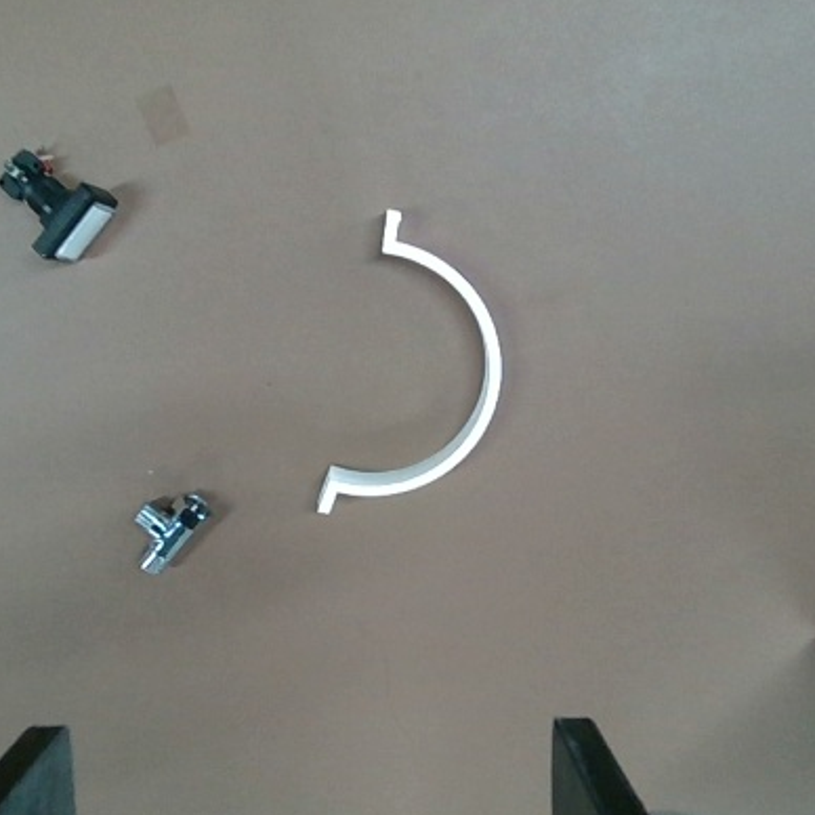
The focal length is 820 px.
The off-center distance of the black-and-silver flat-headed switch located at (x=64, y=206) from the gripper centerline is 168mm to the left.
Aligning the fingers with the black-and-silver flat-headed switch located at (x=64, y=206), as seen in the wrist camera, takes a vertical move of 167mm up.
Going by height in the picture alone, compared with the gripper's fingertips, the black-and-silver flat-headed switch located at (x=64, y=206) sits higher.
